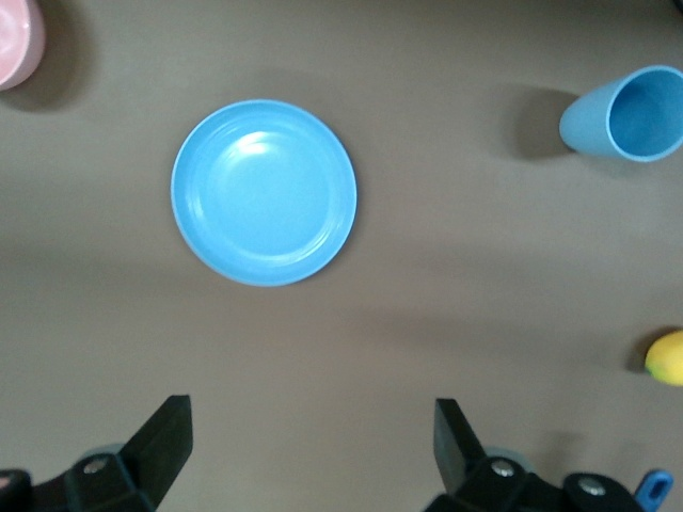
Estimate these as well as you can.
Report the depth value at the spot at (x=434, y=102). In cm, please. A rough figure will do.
The distance between the lens and the spot at (x=434, y=102) is 45 centimetres.
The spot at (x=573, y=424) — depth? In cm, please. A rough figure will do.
The depth at the spot at (x=573, y=424) is 54 centimetres.
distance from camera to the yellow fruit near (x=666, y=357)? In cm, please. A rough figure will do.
From where the picture was taken, the yellow fruit near (x=666, y=357) is about 48 centimetres away.
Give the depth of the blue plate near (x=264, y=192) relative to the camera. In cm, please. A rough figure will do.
The blue plate near (x=264, y=192) sits 46 centimetres from the camera.
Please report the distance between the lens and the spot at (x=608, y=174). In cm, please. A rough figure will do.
The camera sees the spot at (x=608, y=174) at a depth of 47 centimetres.
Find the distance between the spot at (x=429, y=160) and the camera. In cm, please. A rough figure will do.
The depth at the spot at (x=429, y=160) is 46 centimetres.
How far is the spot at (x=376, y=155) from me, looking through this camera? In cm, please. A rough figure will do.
The camera sees the spot at (x=376, y=155) at a depth of 46 centimetres.
